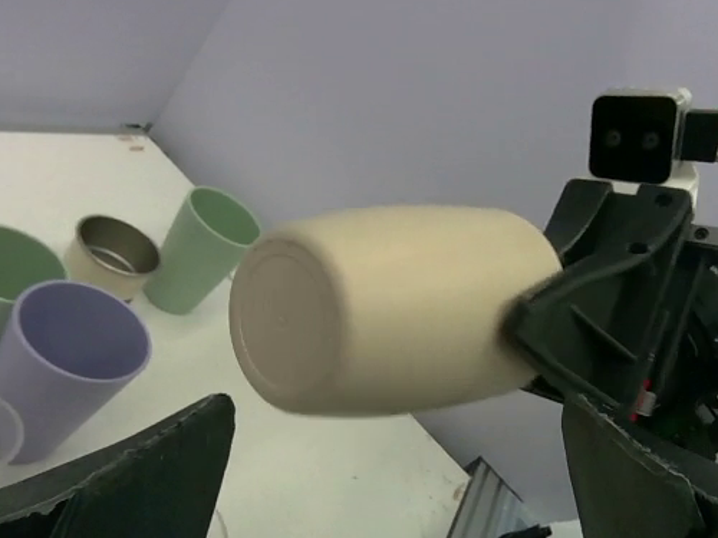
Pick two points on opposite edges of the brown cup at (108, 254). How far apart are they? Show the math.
Actual span ~ 7.8 cm
Opposite edges: (73, 240), (152, 272)
Apparent span = sqrt((152 - 73)**2 + (272 - 240)**2) = 85 px
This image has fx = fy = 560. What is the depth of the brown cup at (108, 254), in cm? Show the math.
Depth = focal length * actual span / apparent span = 560 * 7.8 / 85 = 51.4 cm
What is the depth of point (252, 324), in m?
0.167
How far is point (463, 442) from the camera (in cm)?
88.4
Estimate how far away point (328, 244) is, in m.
0.150
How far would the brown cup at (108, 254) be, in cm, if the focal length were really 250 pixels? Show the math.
Depth = focal length * actual span / apparent span = 250 * 7.8 / 85 = 22.9 cm
